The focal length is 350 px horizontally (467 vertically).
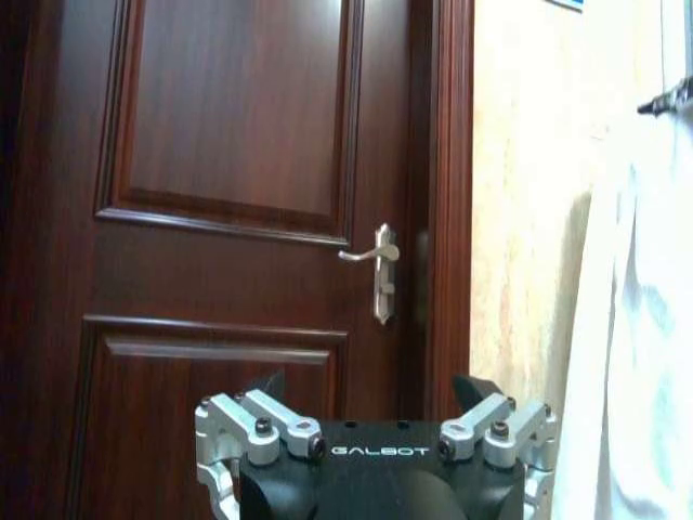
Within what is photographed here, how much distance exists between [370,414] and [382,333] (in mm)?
120

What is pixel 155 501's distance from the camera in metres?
0.580

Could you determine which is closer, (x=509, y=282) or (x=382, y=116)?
(x=509, y=282)

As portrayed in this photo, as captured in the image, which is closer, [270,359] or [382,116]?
[270,359]

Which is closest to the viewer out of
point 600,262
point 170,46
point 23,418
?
point 23,418

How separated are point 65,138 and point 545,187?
0.876m

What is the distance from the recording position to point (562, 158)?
2.369 feet

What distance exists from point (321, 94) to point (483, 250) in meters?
0.390

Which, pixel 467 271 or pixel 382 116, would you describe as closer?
pixel 467 271

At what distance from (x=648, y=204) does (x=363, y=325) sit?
0.656 m

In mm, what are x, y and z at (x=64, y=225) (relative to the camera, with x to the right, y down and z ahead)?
(-475, -45, 569)

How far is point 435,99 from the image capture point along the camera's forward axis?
2.152ft

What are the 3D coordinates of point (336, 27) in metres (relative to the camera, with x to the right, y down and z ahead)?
(-0.036, -0.362, 0.717)

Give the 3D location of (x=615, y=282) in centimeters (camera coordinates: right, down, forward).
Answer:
(55.1, 3.1, 73.4)

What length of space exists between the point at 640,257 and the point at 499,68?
0.434m

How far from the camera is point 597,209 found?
73.5cm

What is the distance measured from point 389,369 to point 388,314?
0.273 ft

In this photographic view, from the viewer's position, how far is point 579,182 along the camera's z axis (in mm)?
729

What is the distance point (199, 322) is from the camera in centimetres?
61.5

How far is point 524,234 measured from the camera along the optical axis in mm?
685

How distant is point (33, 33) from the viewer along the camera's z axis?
0.571 meters

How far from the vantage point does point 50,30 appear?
0.583m

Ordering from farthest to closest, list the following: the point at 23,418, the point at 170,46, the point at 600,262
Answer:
the point at 600,262 → the point at 170,46 → the point at 23,418
